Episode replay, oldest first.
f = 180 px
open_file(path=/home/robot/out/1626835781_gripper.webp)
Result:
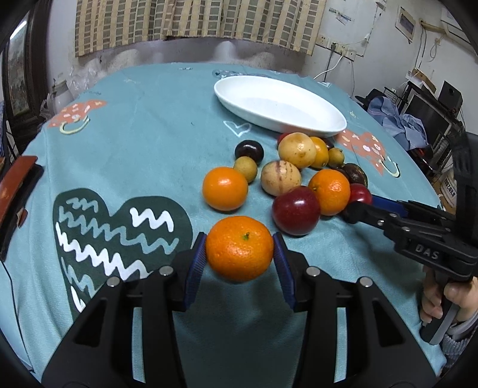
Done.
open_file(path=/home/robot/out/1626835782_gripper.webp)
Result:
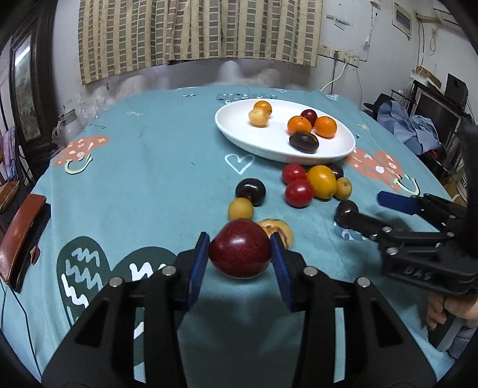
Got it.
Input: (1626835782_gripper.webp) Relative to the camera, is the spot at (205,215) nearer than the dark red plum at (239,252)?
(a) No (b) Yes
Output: a
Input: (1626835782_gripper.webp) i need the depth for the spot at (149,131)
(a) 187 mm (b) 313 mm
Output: b
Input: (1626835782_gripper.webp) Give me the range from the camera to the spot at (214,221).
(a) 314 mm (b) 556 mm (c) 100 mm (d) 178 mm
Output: d
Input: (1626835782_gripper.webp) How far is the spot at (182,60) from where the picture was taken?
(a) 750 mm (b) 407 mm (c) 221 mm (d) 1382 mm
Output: a
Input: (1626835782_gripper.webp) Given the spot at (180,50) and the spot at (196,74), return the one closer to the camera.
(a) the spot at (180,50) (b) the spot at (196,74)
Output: a
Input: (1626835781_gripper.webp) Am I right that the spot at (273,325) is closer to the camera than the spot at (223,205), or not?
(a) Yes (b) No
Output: a
